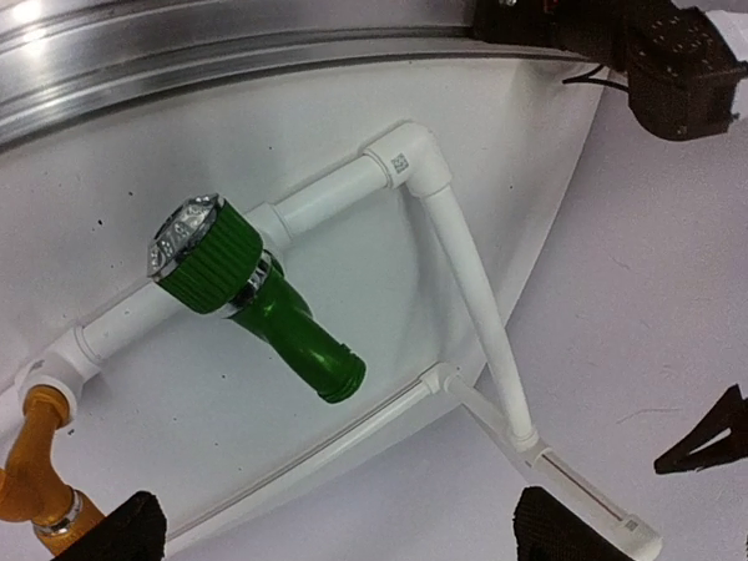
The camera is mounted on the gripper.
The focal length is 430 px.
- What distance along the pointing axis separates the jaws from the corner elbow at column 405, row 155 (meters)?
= 0.220
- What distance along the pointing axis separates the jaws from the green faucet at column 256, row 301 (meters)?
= 0.071
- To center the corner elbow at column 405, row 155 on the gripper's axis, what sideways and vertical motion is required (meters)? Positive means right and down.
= [0.041, -0.053]
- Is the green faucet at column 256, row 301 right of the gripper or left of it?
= left
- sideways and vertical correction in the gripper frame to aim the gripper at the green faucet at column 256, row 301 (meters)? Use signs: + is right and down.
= [-0.031, -0.022]
